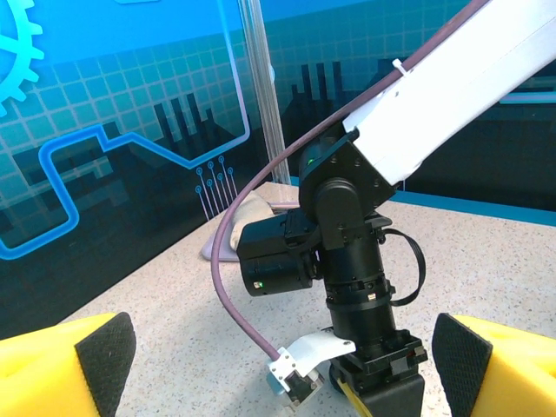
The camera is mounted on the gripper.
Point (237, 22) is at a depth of 81.3 cm.
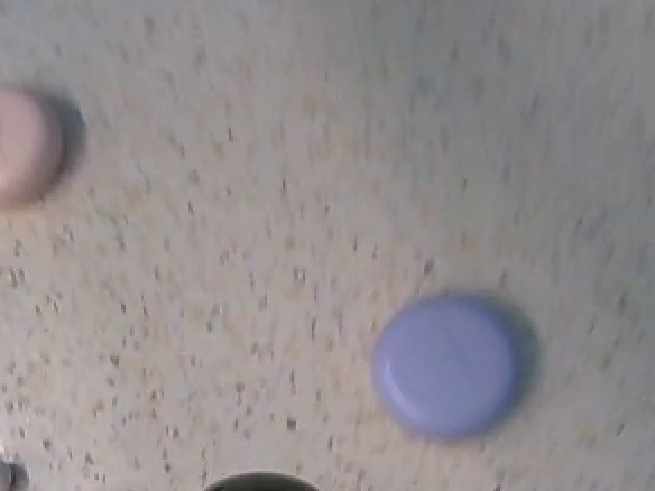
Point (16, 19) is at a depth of 37.9 cm.
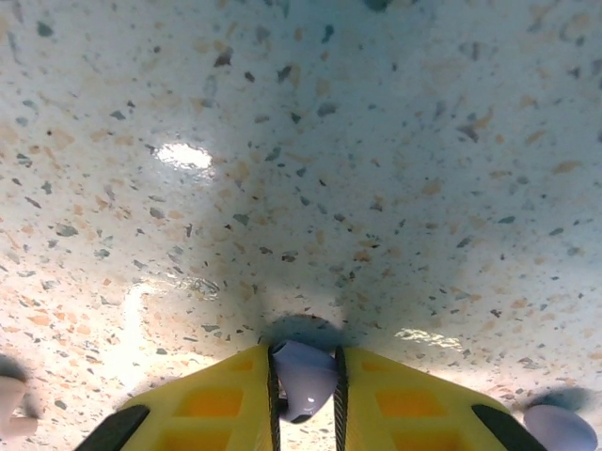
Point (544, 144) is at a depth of 5.8 cm.
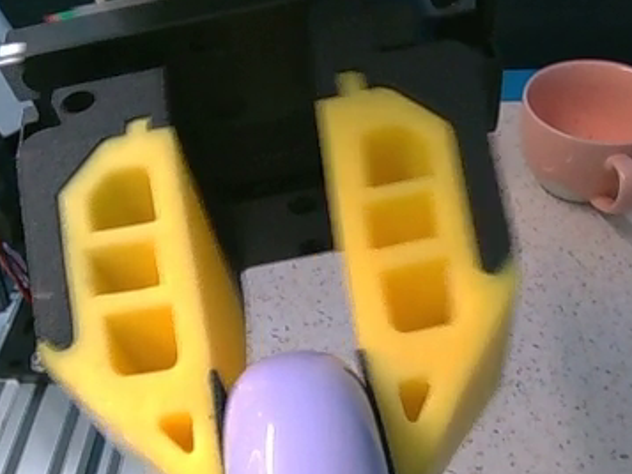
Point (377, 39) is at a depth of 12.0 cm.
